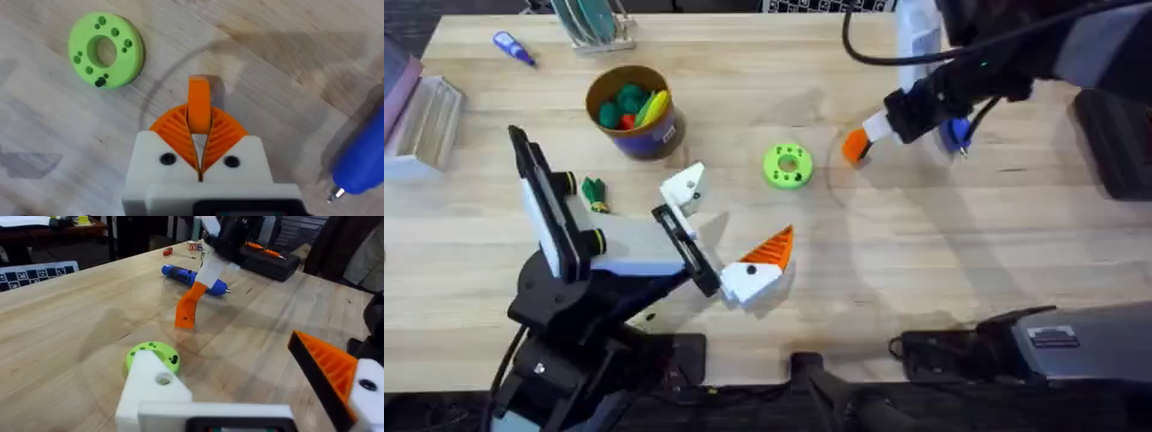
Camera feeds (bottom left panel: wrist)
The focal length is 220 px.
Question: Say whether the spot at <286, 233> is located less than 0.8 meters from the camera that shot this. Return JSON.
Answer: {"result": false}

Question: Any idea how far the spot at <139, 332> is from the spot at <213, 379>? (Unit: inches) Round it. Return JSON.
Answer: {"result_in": 7}

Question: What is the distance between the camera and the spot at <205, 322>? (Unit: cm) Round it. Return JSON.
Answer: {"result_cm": 51}

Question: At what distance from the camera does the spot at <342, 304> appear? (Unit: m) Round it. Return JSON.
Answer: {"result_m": 0.68}

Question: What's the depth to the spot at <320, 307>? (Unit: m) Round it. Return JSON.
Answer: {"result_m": 0.65}

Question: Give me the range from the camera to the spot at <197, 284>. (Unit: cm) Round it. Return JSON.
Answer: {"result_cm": 40}

